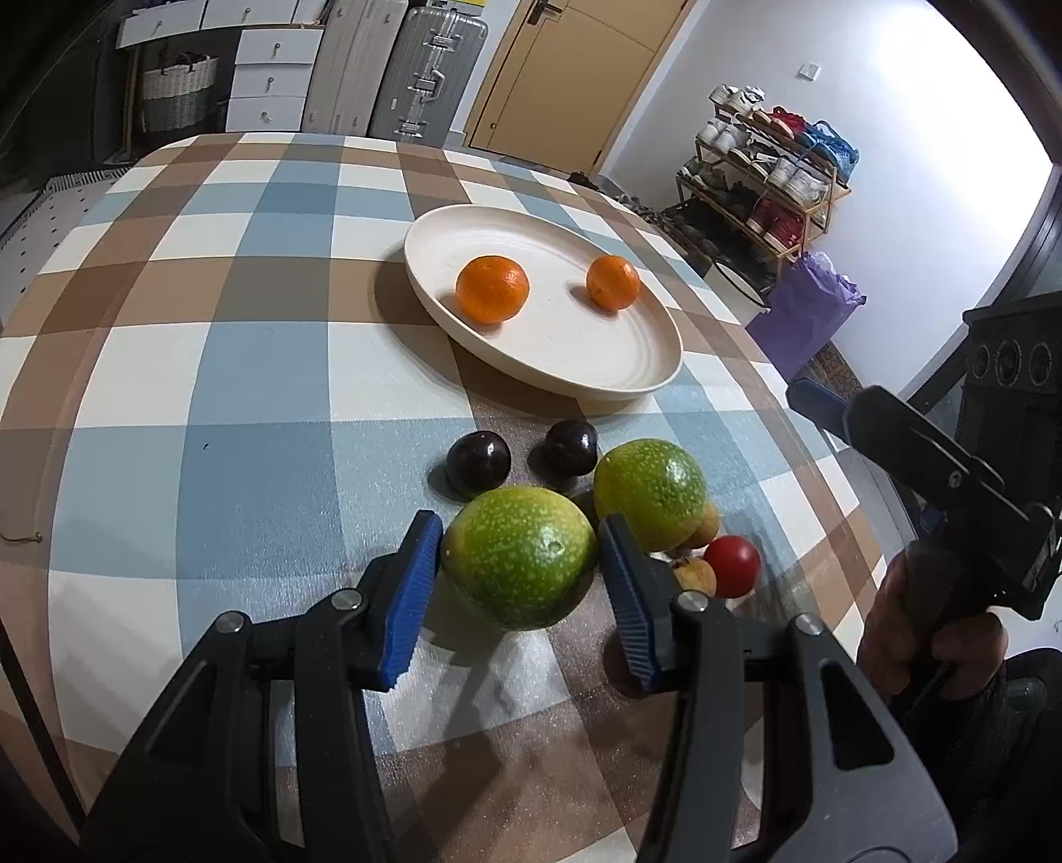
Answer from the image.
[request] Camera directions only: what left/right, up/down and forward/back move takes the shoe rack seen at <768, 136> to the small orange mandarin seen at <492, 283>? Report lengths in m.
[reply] 1.033 to the left; 1.076 down; 0.936 back
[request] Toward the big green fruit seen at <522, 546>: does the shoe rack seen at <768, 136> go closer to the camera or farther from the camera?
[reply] closer
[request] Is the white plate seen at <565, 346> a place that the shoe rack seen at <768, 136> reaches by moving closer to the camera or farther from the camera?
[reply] closer
